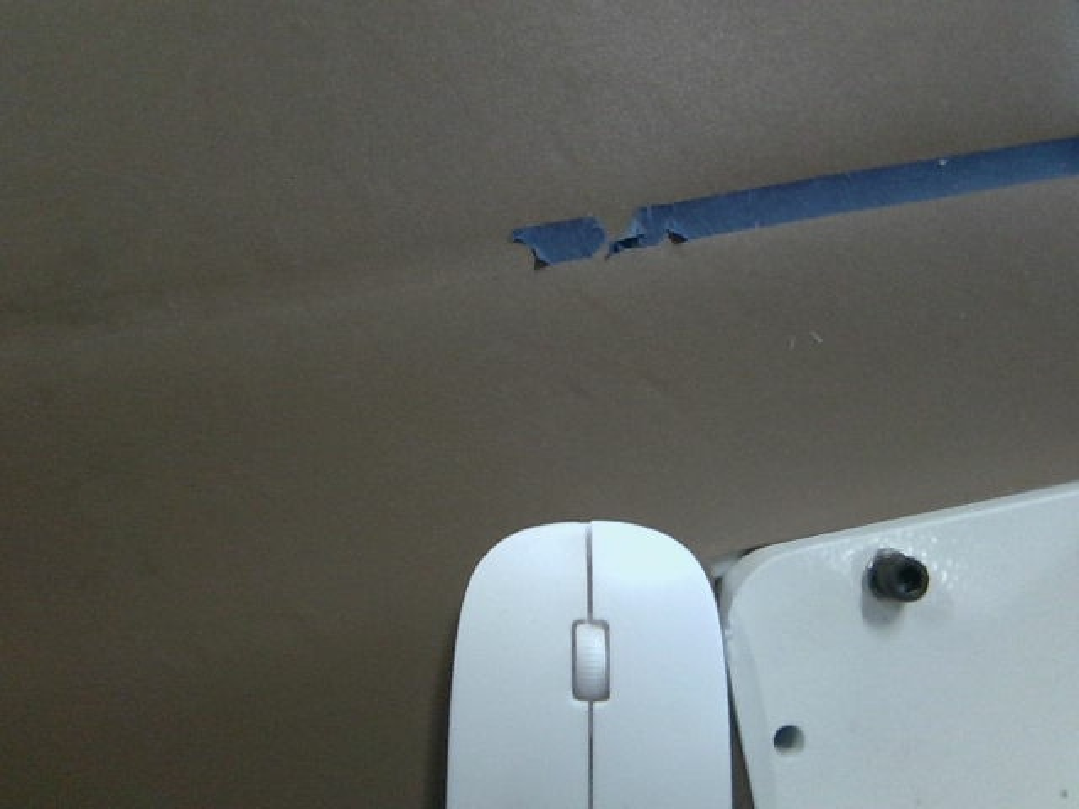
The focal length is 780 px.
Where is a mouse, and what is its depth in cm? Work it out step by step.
Position in the image: (590, 681)
Opposite edges: (452, 664), (724, 664)
Size in the image = 724 − 452 = 272 px
Physical size ≈ 5.6 cm
Distance = focal length × physical size ÷ size in the image = 780 × 5.6 ÷ 272 = 16.1 cm
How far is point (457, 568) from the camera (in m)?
0.183
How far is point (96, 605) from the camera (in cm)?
17.8
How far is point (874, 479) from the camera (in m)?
0.190
